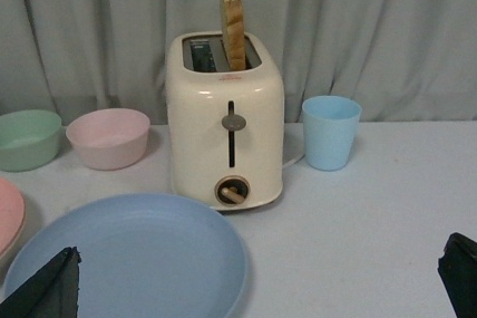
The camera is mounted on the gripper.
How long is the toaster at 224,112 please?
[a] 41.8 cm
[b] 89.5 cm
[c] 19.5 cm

[c]

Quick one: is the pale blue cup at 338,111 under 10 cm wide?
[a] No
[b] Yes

[b]

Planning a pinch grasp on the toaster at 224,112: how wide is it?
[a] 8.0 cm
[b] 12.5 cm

[b]

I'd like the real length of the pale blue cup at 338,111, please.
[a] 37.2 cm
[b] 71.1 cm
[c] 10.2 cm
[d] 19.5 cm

[c]

